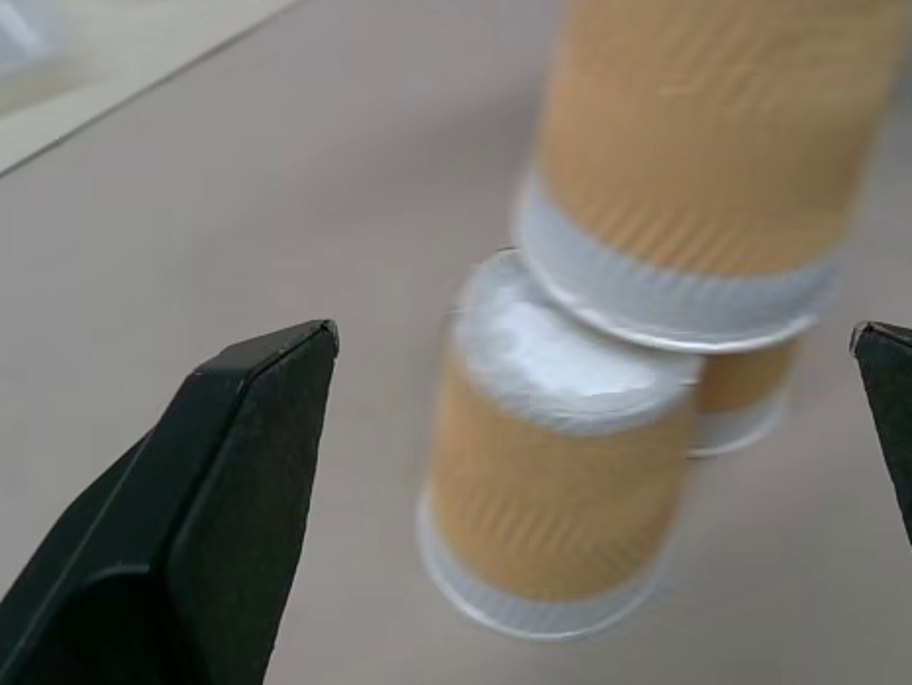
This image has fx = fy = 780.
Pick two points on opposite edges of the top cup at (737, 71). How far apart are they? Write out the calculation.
Physical size ≈ 5.9 cm
Edge pixels: (566, 25), (884, 112)
Size in the image = √((884 − 566)² + (112 − 25)²) = 330 px
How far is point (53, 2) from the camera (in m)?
0.384
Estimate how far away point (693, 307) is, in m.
0.150
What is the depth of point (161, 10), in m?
0.389
